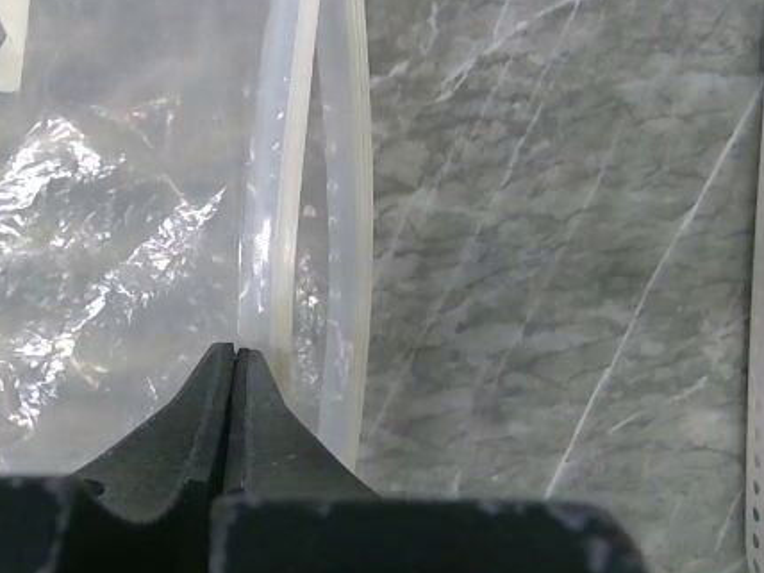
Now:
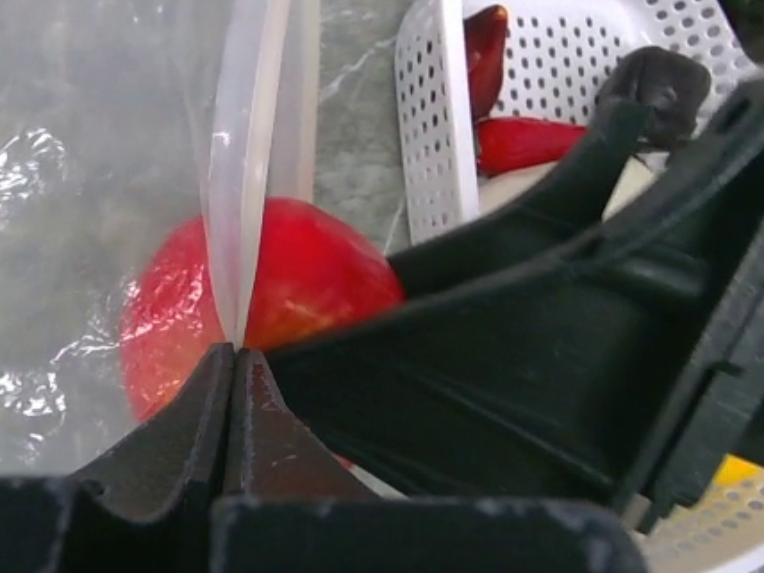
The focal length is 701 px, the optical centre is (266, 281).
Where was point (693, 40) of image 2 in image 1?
out of view
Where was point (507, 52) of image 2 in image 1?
out of view
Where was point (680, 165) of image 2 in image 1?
moved
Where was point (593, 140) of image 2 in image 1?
moved
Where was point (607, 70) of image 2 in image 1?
out of view
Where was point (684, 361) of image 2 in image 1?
out of view
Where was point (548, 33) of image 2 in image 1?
out of view
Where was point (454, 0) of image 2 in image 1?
out of view
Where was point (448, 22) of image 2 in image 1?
out of view
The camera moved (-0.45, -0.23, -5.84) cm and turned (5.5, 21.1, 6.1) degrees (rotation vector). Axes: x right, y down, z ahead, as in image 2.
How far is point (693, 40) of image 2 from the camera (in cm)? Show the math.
Same point in image 1: out of view, so can't triangulate
Depth ≈ 41.7 cm
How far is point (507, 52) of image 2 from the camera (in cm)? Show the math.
Same point in image 1: out of view, so can't triangulate
Depth ≈ 40.7 cm
